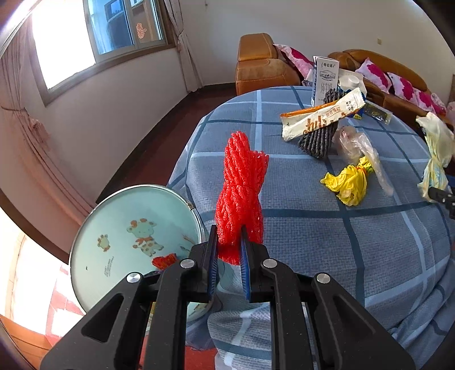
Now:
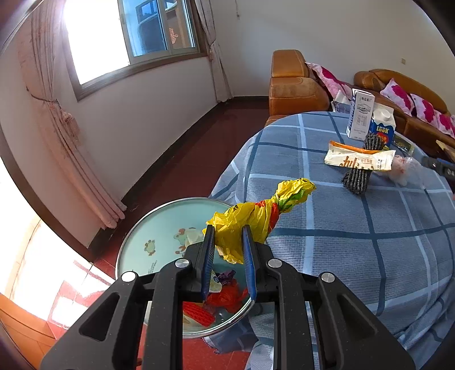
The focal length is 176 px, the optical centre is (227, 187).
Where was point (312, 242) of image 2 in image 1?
hidden
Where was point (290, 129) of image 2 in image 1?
[246, 104]
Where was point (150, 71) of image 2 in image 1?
[116, 68]
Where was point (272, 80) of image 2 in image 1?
[238, 64]
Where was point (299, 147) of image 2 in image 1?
[252, 121]
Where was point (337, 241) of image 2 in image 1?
[291, 223]
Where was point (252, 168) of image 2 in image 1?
[196, 147]
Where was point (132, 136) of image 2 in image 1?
[101, 135]
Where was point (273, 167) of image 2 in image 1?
[218, 144]
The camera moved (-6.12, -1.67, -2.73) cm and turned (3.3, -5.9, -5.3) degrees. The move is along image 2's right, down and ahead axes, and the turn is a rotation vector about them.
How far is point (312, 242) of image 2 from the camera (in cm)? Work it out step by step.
In image 1: hidden, so can't triangulate
Estimated depth ≈ 19.0 cm
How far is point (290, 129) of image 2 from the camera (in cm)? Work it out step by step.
In image 1: (246, 104)
Lens distortion: too large to triangulate
Estimated depth ≈ 41.2 cm
